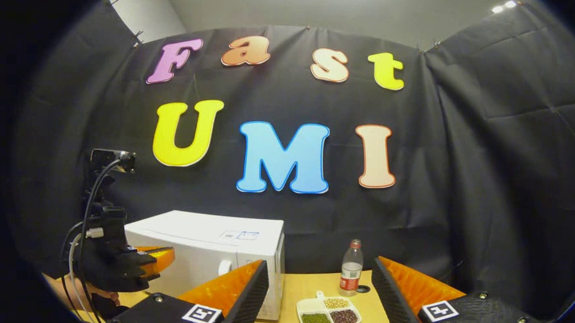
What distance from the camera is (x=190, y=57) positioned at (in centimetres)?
84.0

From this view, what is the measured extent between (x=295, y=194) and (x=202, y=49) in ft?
3.069

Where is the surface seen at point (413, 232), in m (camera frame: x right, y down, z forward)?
(0.534, 0.344, 0.712)

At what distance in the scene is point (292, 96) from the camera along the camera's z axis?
2.717 ft

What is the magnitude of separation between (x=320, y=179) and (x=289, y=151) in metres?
0.169

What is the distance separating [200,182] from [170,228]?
307 mm

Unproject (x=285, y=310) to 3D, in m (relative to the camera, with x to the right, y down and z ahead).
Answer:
(-0.025, 0.450, 0.419)

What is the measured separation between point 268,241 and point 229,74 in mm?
792

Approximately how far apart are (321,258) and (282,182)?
374 mm

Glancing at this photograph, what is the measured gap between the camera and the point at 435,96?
798mm

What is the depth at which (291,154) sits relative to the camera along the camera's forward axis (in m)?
0.789

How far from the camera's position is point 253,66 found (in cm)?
84.7

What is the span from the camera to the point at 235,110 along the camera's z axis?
2.649 ft

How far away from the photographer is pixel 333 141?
802 mm

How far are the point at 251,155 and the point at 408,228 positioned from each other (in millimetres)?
749

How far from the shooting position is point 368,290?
503 mm

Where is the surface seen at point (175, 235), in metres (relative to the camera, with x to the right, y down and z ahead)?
(-0.276, 0.193, 0.415)

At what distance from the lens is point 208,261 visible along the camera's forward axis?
1.237 feet
